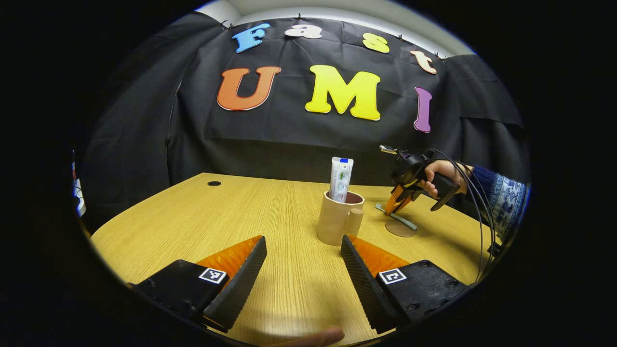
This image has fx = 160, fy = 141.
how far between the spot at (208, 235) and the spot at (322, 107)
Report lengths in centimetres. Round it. 63
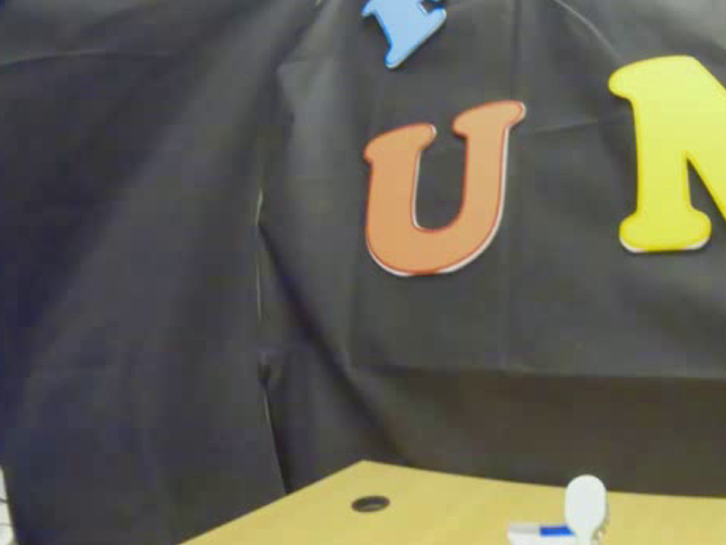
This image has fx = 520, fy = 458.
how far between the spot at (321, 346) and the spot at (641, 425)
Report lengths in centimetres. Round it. 58
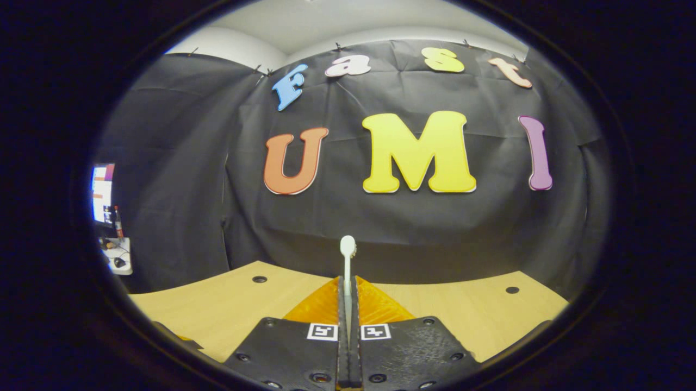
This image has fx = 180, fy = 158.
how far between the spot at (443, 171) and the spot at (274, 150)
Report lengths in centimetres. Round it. 65
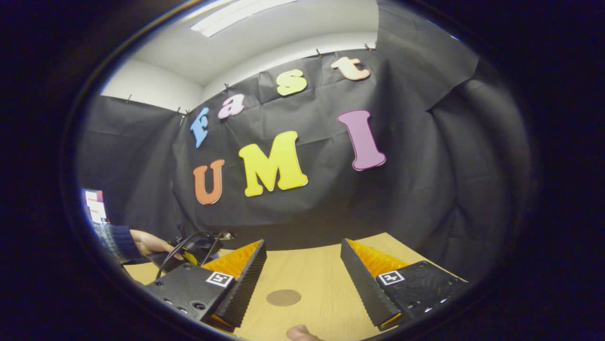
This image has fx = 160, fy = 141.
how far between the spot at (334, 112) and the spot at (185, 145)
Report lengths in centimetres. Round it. 83
